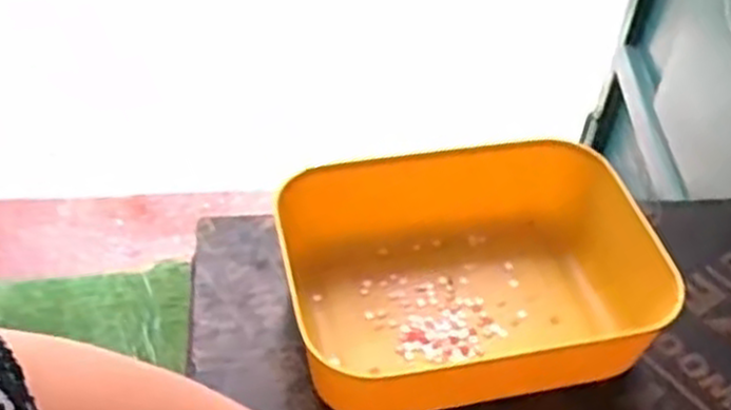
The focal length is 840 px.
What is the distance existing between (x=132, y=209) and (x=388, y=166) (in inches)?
51.51

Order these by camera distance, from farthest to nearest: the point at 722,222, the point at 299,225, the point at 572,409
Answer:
the point at 722,222 > the point at 299,225 > the point at 572,409

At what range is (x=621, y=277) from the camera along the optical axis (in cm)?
50.4

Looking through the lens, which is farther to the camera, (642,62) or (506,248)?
(642,62)

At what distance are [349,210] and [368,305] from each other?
0.056 m

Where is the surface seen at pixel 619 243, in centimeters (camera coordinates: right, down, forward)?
(15.1, 2.3, 50.2)

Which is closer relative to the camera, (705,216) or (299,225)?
(299,225)

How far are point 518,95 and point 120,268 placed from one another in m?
0.787

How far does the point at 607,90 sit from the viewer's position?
4.772ft

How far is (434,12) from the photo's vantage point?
3.410ft

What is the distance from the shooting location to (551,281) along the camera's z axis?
49.4cm

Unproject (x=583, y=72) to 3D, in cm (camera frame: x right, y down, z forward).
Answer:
(36.7, -22.3, 142.7)

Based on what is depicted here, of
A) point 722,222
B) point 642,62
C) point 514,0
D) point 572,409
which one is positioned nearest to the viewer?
point 572,409

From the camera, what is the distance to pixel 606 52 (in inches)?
56.27

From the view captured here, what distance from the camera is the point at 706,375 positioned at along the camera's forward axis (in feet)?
1.478

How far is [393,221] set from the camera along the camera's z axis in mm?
496

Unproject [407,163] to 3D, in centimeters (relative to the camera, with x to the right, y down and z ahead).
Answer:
(2.4, -2.3, 48.0)

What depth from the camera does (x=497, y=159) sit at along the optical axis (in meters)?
0.489

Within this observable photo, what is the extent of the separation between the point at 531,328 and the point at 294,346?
133 millimetres

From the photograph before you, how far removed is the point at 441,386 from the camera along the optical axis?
0.389 meters

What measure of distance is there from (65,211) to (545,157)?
4.531ft

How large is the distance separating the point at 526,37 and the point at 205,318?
90.2cm
